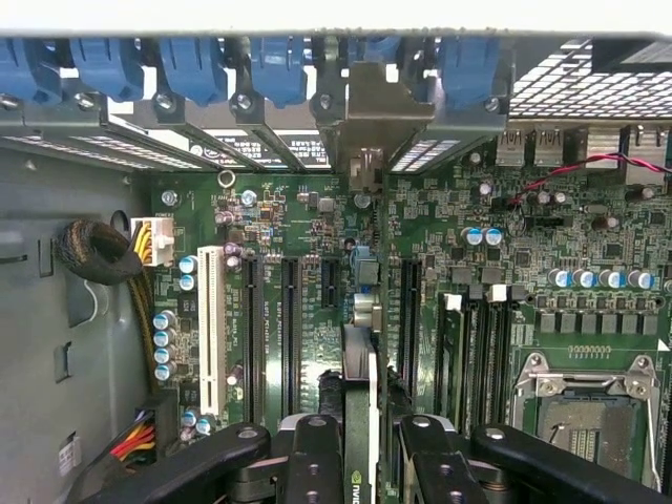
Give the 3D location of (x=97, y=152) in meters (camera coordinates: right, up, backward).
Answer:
(-0.085, 0.037, -0.146)

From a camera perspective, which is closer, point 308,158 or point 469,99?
point 469,99

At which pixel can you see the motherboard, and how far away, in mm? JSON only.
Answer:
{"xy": [306, 215], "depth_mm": 213}

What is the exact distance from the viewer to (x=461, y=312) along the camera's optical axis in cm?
18.9

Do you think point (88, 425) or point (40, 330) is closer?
point (40, 330)

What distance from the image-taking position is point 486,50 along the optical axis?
8.6 centimetres

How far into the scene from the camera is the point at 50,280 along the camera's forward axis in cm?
15.5

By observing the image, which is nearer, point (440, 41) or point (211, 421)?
point (440, 41)

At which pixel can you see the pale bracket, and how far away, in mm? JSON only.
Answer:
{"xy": [371, 122], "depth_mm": 106}

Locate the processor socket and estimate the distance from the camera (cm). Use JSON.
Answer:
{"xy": [588, 416], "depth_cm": 21.7}

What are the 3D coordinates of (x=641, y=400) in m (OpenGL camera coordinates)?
(0.161, -0.076, -0.216)

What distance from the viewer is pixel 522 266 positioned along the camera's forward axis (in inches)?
8.34

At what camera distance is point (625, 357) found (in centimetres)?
21.4

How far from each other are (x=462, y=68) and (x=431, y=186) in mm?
124

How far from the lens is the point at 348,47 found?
0.305 ft

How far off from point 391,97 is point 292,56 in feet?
0.086

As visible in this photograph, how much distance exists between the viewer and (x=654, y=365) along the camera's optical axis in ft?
0.704

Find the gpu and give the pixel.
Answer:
[359, 394]

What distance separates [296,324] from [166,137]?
0.120 metres

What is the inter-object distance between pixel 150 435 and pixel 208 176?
0.132m

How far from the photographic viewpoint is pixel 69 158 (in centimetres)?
15.4
